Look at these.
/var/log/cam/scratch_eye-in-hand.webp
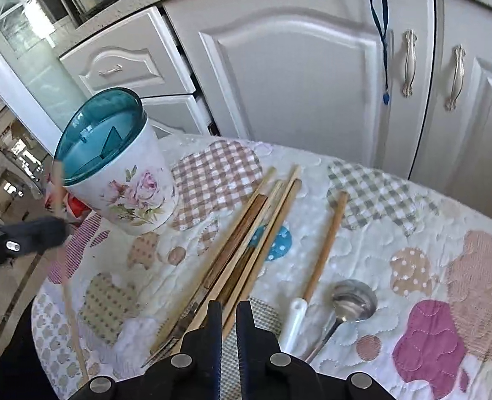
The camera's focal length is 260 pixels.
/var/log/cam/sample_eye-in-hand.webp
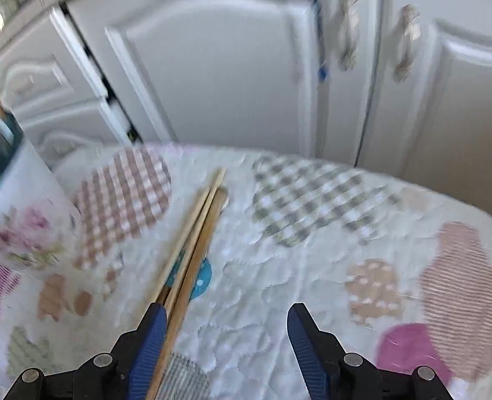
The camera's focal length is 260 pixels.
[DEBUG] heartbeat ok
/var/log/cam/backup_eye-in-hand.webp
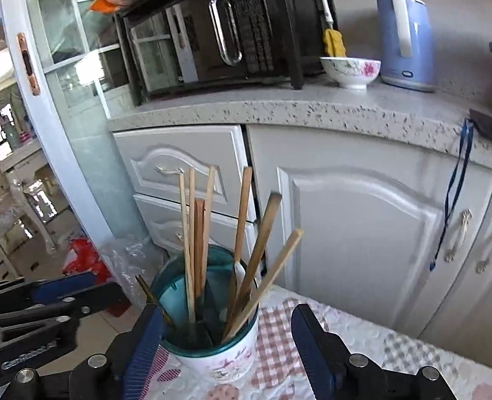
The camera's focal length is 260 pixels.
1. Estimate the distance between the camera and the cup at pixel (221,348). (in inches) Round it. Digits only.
8
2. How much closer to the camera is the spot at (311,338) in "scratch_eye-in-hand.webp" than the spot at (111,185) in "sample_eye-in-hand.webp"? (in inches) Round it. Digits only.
3
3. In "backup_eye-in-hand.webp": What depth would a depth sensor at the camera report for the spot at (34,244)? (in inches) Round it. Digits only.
66
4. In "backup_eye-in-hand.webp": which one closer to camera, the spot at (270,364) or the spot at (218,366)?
spot at (218,366)
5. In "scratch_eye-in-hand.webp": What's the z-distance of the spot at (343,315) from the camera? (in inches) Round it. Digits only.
7
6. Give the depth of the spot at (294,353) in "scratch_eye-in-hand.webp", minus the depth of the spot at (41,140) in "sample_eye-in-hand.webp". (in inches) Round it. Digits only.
-15
